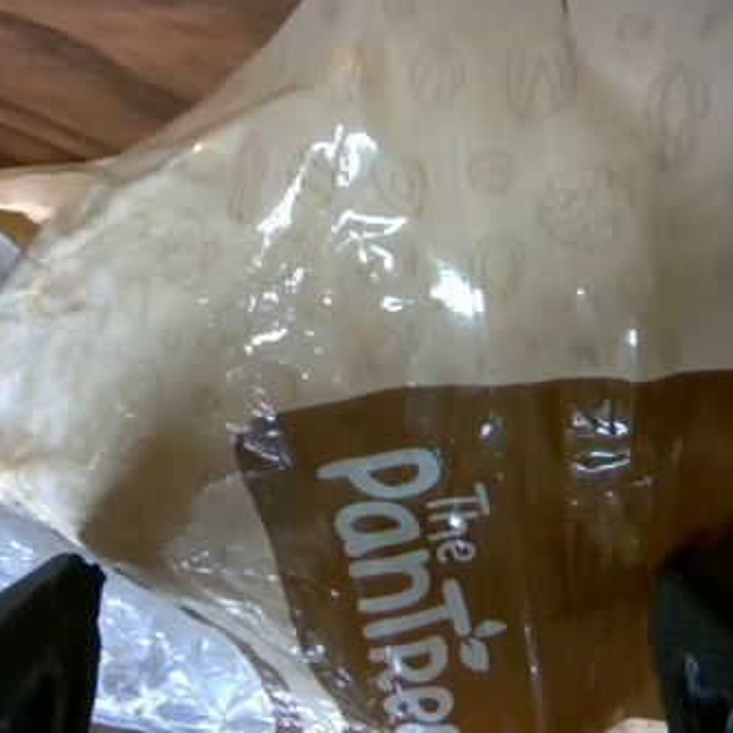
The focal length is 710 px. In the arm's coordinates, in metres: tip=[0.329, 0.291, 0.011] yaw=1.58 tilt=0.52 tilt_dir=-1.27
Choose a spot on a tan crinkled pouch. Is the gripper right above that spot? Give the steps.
Tan crinkled pouch: at (424, 339)
Spot straight below the gripper: (394, 595)
Offset right in the picture: about 0.000 m
Offset up in the picture: about 0.038 m
Picture right, in the arm's axes = (cos(yaw), sin(yaw)) = (cos(1.58), sin(1.58)) = (-0.009, 1.000)
Picture up, in the arm's axes = (-sin(yaw), cos(yaw)) = (-1.000, -0.009)
Move = offset right * picture right + offset up * picture up = 0.000 * (-0.009, 1.000) + 0.038 * (-1.000, -0.009) = (-0.038, 0.000) m
Target = tip + move = (0.329, 0.291) + (-0.038, 0.000) = (0.291, 0.291) m
Length of the move = sqrt((-0.038)^2 + 0.000^2) = 0.038 m
Lined up (within 0.02 m)? 0.038 >= 0.02, so no
